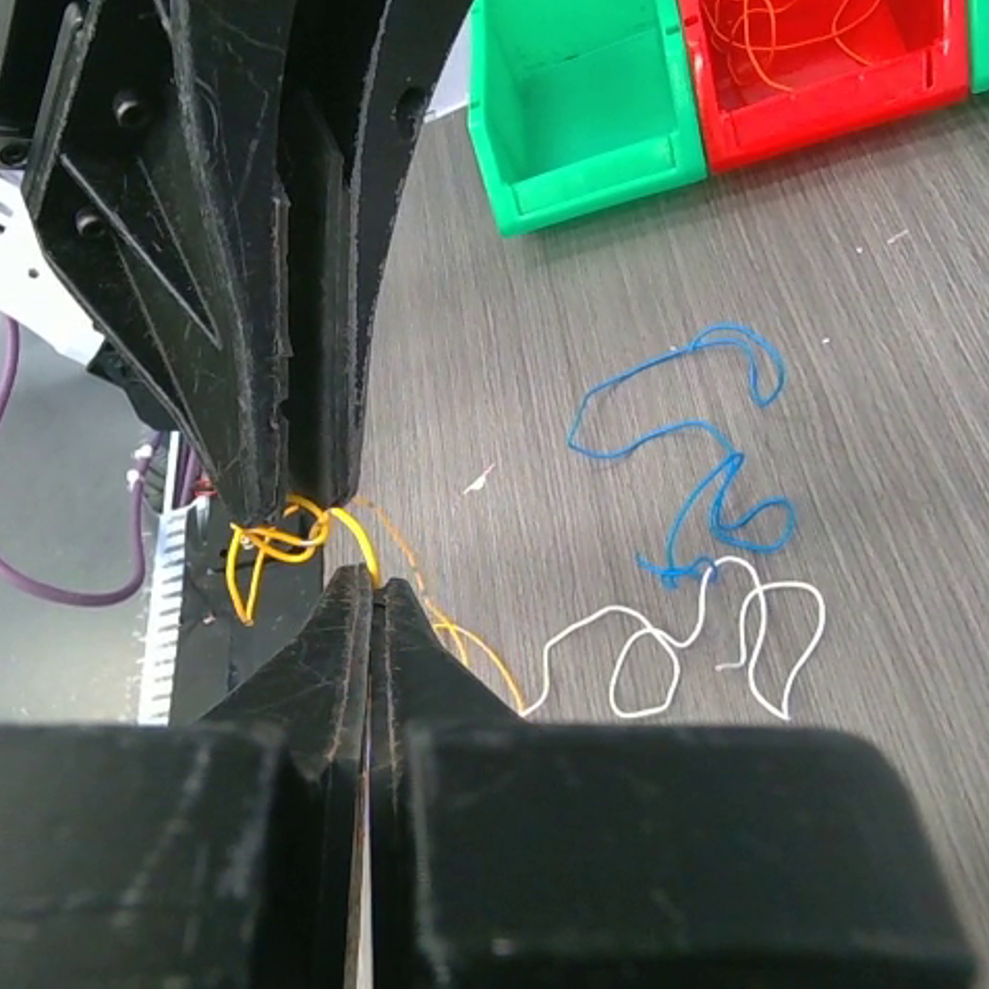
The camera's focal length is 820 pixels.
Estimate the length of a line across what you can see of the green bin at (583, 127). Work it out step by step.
Actual size ~ 12.1 cm
Edge pixels: (469, 118), (692, 81)
Size in pixels = sqrt((692 - 469)**2 + (118 - 81)**2) = 226 px
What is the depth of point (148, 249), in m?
0.158
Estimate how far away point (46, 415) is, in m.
0.669
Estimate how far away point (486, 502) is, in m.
0.445
